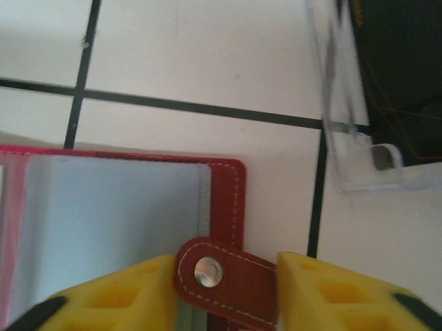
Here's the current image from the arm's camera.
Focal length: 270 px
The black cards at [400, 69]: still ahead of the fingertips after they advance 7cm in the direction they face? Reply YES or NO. NO
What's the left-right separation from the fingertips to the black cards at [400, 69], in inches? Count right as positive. 2.4
